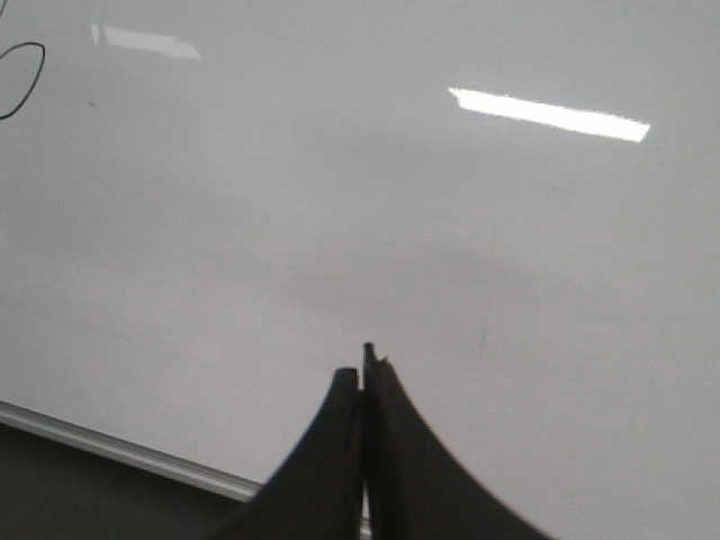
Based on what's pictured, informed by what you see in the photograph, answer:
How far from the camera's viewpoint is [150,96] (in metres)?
0.358

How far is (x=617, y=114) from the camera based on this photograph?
0.981 feet

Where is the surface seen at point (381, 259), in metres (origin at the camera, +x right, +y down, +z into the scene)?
(0.016, 0.001, 0.346)

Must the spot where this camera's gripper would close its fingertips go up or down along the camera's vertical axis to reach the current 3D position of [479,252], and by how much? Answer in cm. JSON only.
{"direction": "up", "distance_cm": 3.5}

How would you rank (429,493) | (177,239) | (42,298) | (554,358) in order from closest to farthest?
(429,493) → (554,358) → (177,239) → (42,298)

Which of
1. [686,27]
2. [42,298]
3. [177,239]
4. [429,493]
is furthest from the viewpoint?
[42,298]

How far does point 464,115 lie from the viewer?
1.038 feet

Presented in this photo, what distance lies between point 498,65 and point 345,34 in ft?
0.291

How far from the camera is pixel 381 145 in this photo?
0.331 meters

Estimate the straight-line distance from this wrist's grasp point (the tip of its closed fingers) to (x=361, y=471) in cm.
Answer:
3.3

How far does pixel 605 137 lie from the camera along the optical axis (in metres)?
0.303

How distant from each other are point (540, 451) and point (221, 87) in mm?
303

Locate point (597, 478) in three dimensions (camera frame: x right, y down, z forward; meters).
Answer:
(0.149, 0.137, 0.346)

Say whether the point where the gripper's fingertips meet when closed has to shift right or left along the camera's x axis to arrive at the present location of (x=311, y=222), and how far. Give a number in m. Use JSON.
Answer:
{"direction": "left", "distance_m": 0.032}

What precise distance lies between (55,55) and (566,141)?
32.6 cm

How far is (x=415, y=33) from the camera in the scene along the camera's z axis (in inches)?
12.30

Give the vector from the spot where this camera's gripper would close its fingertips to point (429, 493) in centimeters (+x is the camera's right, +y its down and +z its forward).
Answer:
(0.6, -0.2, -4.7)

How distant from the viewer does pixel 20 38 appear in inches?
14.57

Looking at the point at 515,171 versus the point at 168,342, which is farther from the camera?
the point at 168,342

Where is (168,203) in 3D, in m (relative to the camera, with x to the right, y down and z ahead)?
(-0.126, -0.036, 0.371)

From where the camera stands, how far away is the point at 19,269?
410 millimetres

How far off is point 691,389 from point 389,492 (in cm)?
31.6

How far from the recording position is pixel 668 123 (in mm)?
295

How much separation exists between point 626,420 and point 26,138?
43.1 cm

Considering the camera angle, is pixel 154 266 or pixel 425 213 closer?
pixel 425 213

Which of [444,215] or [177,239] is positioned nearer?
[444,215]

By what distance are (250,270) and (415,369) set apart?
0.415 ft
